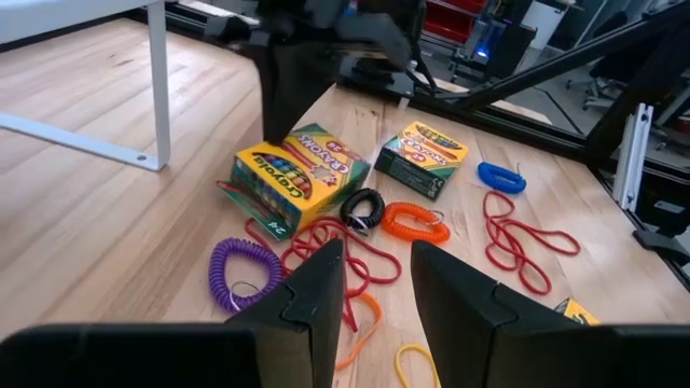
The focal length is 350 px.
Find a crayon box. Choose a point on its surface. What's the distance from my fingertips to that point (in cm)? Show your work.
Where the fingertips would meet: pixel (380, 258), depth ≈ 11.0 cm
Crayon box: pixel (293, 179), depth ≈ 26.7 cm
Ahead = object depth − fingertip depth = 26.7 − 11.0 = 15.7 cm
Right of the fingertips ≈ -5.1 cm
Down from the fingertips ≈ -3.3 cm
Distance = √(ahead² + right² + down²) = √(15.7² + (-5.1)² + (-3.3)²) = 16.8 cm
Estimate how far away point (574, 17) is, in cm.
331.2
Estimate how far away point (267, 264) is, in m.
0.23
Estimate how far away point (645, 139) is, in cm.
46.8
